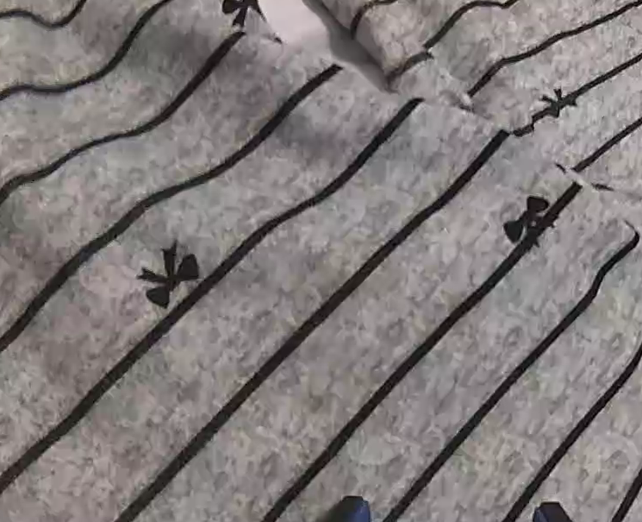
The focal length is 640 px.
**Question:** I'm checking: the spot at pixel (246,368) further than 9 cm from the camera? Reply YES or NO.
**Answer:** YES

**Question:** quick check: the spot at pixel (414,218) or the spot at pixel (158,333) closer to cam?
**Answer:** The spot at pixel (158,333)

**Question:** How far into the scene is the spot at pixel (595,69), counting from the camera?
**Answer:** Approximately 27.0 cm

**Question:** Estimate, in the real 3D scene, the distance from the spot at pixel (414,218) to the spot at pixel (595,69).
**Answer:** Approximately 14.0 cm

